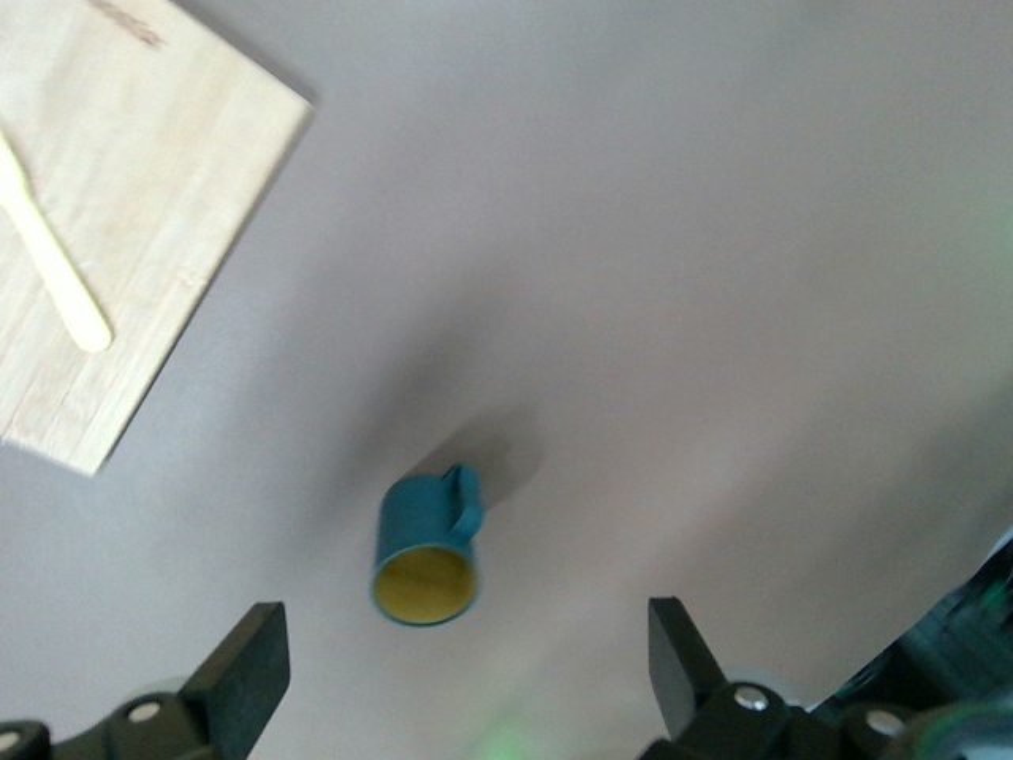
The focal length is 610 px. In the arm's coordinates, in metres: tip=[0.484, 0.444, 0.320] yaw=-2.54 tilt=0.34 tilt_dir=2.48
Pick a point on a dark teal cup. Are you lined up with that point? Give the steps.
Dark teal cup: at (431, 513)
Going straight down, the gripper lands at: (444, 281)
Error right in the picture ≈ -0.020 m
Error up in the picture ≈ -0.161 m
Picture right, in the arm's axes = (cos(yaw), sin(yaw)) = (cos(-2.54), sin(-2.54)) = (-0.824, -0.566)
Picture up, in the arm's axes = (-sin(yaw), cos(yaw)) = (0.566, -0.824)
Move = error right × picture right + error up × picture up = -0.020 × (-0.824, -0.566) + (-0.161) × (0.566, -0.824) = (-0.075, 0.144) m
Target = tip + move = (0.484, 0.444) + (-0.075, 0.144) = (0.409, 0.588) m
Distance to move = √((-0.075)² + 0.144²) = 0.162 m
Lined up (within 0.02 m)? 0.162 ≥ 0.02, so no
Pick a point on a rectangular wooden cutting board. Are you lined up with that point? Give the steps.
Rectangular wooden cutting board: at (149, 135)
Going straight down, the gripper lands at: (444, 281)
Error right in the picture ≈ -0.172 m
Error up in the picture ≈ 0.105 m
Picture right, in the arm's axes = (cos(yaw), sin(yaw)) = (cos(-2.54), sin(-2.54)) = (-0.824, -0.566)
Picture up, in the arm's axes = (-sin(yaw), cos(yaw)) = (0.566, -0.824)
Move = error right × picture right + error up × picture up = -0.172 × (-0.824, -0.566) + 0.105 × (0.566, -0.824) = (0.201, 0.011) m
Target = tip + move = (0.484, 0.444) + (0.201, 0.011) = (0.685, 0.455) m
Distance to move = √(0.201² + 0.011²) = 0.201 m
Lined up (within 0.02 m)? 0.201 ≥ 0.02, so no
